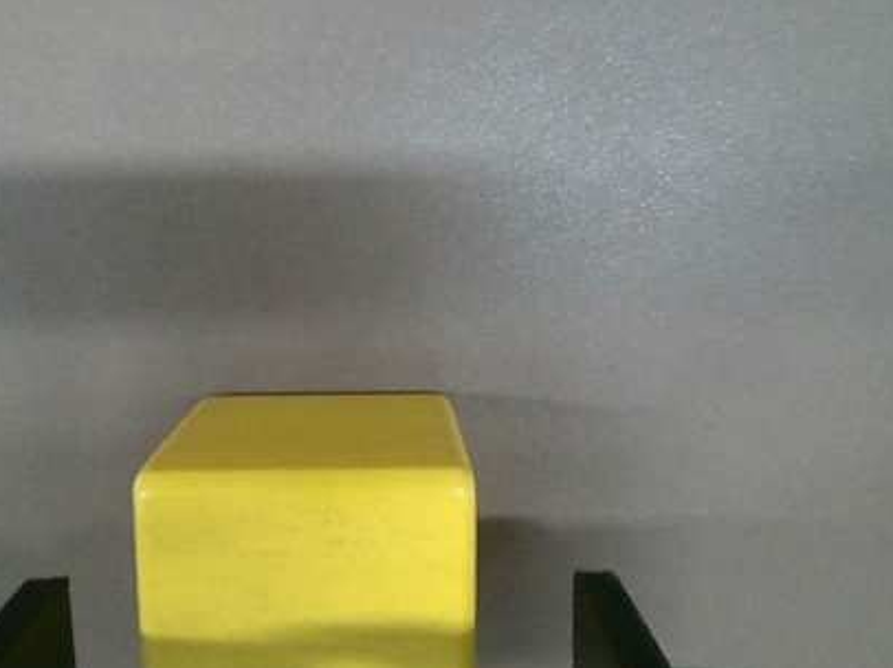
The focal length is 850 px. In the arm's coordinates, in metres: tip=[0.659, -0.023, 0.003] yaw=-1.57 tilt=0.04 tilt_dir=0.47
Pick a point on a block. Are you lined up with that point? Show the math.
Block: pixel (304, 574)
Spot straight below the gripper: (323, 589)
Gap right in the picture ≈ 0.001 m
Gap up in the picture ≈ 0.021 m
Picture right, in the arm's axes = (cos(yaw), sin(yaw)) = (cos(-1.57), sin(-1.57)) = (0.001, -1.000)
Picture up, in the arm's axes = (-sin(yaw), cos(yaw)) = (1.000, 0.001)
Move = gap right * picture right + gap up * picture up = 0.001 * (0.001, -1.000) + 0.021 * (1.000, 0.001) = (0.021, -0.001) m
Target = tip + move = (0.659, -0.023) + (0.021, -0.001) = (0.680, -0.024) m
Distance to move = sqrt(0.021^2 + (-0.001)^2) = 0.021 m
Lined up (within 0.02 m)? 0.021 >= 0.02, so no
